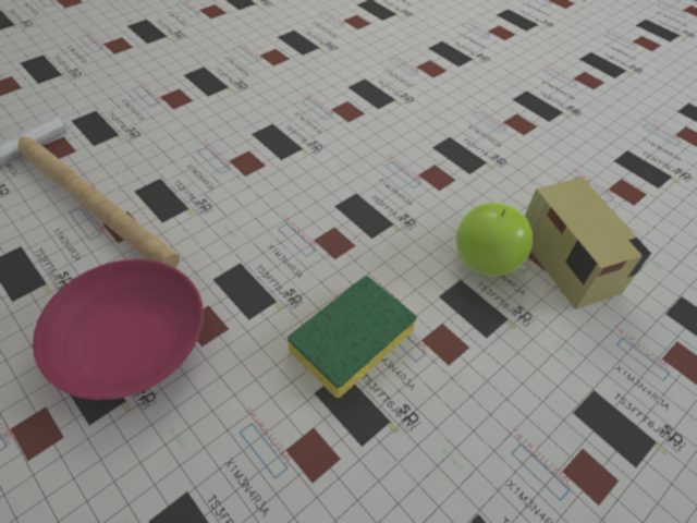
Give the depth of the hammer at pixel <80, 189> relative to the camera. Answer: Around 67.5 cm.
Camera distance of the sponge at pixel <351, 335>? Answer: Roughly 56.2 cm.
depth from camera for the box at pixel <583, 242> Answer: Around 58.8 cm.
